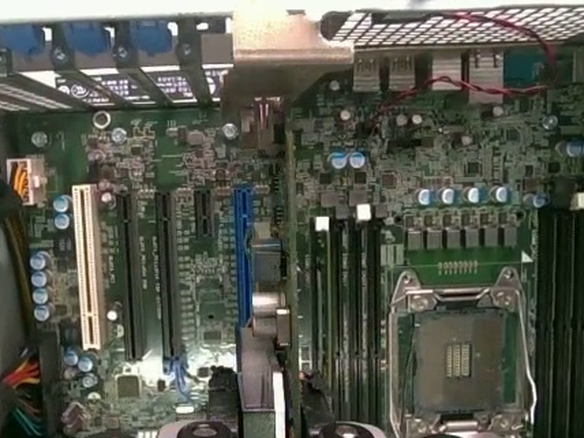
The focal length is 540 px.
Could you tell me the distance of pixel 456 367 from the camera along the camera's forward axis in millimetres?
306

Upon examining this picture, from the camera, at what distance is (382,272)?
0.975ft

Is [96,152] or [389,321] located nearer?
[96,152]

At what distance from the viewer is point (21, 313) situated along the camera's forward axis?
0.902ft

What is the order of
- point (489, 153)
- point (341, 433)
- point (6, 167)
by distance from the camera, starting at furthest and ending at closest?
1. point (489, 153)
2. point (6, 167)
3. point (341, 433)

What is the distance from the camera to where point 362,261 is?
0.292m

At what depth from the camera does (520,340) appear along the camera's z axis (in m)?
0.308

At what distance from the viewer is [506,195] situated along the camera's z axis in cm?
29.4

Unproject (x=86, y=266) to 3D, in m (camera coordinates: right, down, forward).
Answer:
(-0.106, 0.025, 0.268)

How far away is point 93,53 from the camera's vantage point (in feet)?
0.530

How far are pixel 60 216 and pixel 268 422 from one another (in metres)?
0.188

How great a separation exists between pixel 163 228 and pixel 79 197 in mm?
46

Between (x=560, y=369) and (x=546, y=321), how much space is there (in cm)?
2.9

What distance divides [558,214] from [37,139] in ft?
0.913

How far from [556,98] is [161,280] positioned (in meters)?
0.232

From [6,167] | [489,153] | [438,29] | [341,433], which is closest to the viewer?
[341,433]

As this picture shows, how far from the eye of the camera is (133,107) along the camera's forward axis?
27.2 cm

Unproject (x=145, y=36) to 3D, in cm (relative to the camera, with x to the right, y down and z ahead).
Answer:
(-4.4, -5.5, 15.7)

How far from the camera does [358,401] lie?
300 millimetres

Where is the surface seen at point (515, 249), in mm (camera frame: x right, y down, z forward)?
(121, 16, 304)

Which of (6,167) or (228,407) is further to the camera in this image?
(6,167)

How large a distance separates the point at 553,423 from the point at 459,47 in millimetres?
213
